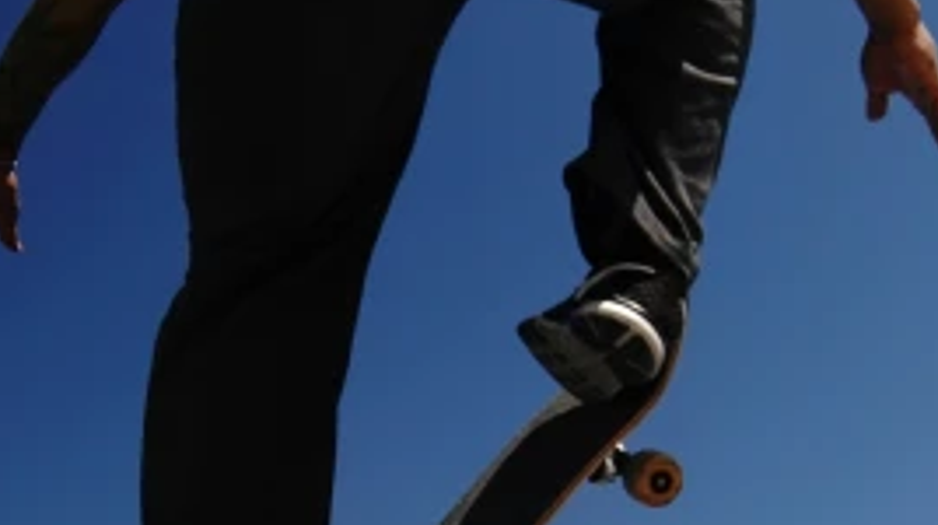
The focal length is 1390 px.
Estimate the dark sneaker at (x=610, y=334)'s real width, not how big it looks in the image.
0.12 meters.
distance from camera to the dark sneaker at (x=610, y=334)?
1.35 meters.
